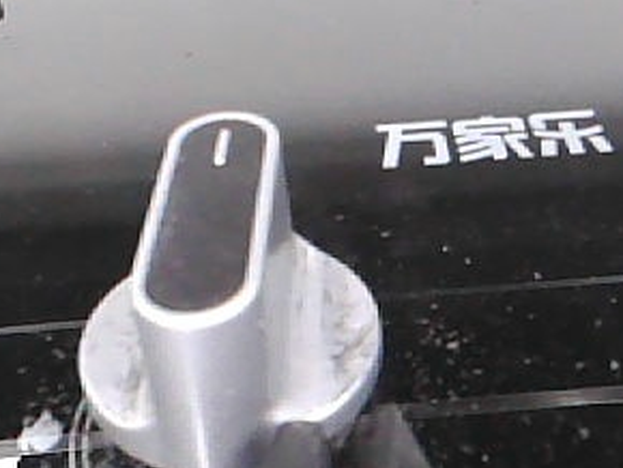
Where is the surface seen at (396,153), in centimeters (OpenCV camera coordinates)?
(1.8, -1.7, 22.4)

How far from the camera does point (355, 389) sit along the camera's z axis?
0.480 ft

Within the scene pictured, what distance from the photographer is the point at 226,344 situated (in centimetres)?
12.9

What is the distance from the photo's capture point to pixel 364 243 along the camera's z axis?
20.2cm

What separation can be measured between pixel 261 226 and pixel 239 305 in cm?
1.5

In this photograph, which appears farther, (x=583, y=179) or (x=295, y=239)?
(x=583, y=179)

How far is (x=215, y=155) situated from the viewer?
153 mm

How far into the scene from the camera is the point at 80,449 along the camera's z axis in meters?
0.167

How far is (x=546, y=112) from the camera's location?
0.233 meters

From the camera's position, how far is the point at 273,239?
0.469 ft

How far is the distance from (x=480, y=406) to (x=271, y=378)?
0.044m

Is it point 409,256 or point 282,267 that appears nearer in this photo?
point 282,267

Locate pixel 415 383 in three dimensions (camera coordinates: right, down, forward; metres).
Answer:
(0.017, 0.024, 0.173)

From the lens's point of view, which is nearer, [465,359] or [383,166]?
[465,359]

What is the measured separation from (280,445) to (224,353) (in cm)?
2.5

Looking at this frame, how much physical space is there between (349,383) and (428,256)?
2.18 inches

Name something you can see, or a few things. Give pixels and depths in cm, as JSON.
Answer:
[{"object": "knob", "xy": [220, 290], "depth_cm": 13.0}]

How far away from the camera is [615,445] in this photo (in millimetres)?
161
